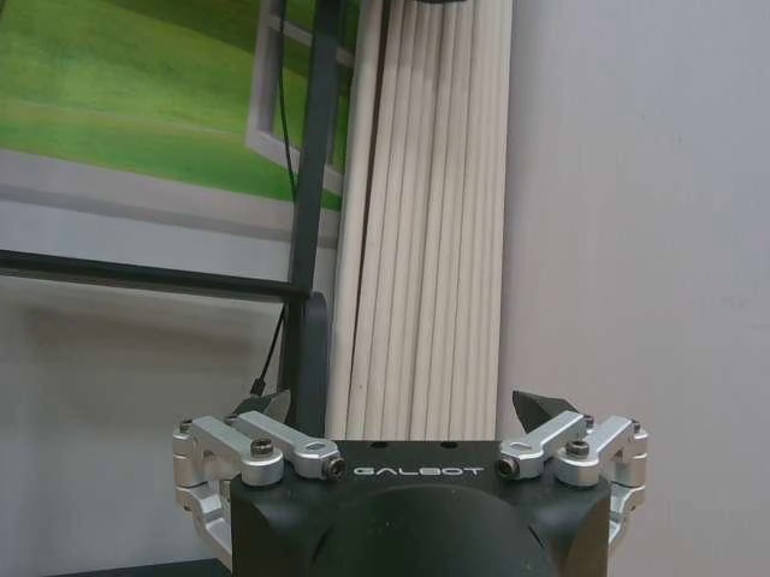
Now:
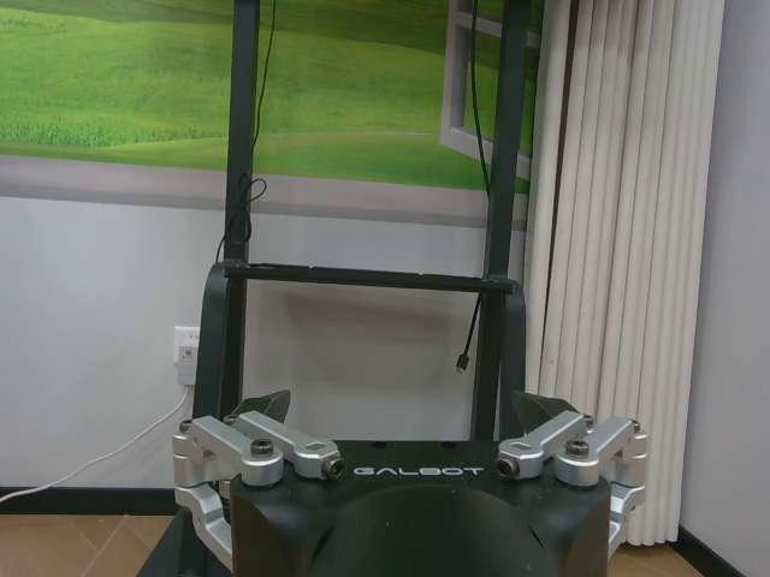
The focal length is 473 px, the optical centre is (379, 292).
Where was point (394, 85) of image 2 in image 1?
[193, 75]
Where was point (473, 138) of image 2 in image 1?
[280, 145]
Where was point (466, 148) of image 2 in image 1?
[273, 154]
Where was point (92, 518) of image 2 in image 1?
out of view
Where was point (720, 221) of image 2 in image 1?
[514, 248]
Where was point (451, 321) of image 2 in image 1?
[249, 346]
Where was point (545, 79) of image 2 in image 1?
[356, 90]
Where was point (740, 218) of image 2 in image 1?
[530, 244]
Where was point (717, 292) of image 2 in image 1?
[515, 315]
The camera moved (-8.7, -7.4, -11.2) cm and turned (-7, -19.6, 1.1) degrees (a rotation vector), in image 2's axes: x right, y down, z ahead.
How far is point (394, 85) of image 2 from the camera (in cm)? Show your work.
In image 1: (193, 75)
Lens distortion: small
Without the rotation = (193, 75) rotated by (7, 19.6, -1.1) degrees = (353, 22)
Shift in y = 22 - 85 = -63 px
Pixels from centre = 22 - 292 = -270 px
Depth = (focal length * move down - pixels from centre * move ahead) / shift = (473 * (-7.4) - (-270) * (-11.2)) / (-63) = (-3500.2 - 3024) / (-63) = -6524.2 / (-63) = 103.6 cm
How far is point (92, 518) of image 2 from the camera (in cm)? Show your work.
In image 1: out of view, so can't triangulate
Depth by eye ≈ 102.1 cm
